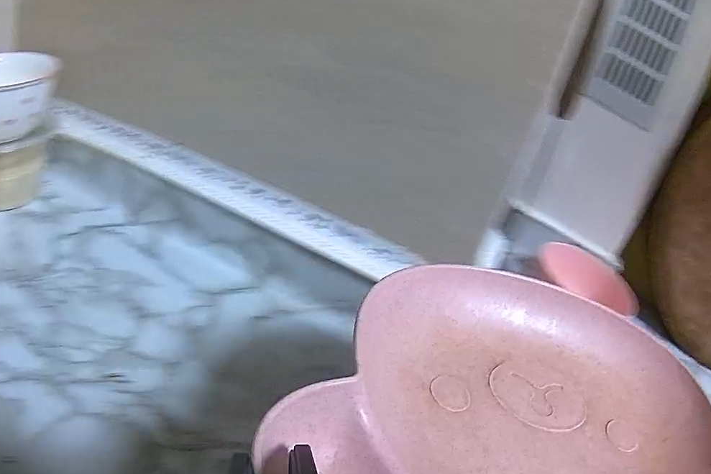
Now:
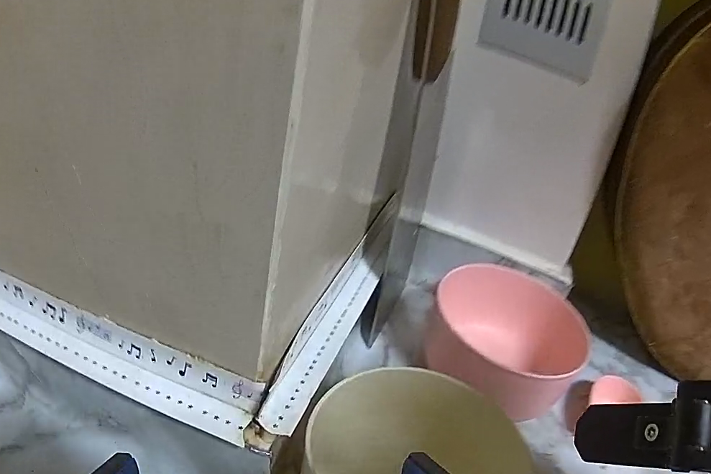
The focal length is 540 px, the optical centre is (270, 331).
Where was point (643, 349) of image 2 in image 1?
[662, 326]
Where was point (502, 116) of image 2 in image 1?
[589, 145]
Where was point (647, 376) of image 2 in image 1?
[665, 343]
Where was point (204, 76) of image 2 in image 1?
[497, 100]
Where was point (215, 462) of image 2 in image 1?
hidden
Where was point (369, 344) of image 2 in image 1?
hidden
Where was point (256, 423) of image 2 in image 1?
hidden
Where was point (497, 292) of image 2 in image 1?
[571, 264]
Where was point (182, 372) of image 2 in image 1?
hidden
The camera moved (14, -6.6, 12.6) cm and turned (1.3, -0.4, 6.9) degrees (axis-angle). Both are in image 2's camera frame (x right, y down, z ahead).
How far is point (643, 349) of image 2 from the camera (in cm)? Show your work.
Match in image 1: (662, 326)
Lens distortion: too large to triangulate
Estimated depth ≈ 40.2 cm
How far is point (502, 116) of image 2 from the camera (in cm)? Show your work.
Match in image 1: (589, 145)
Lens distortion: too large to triangulate
Estimated depth ≈ 32.9 cm
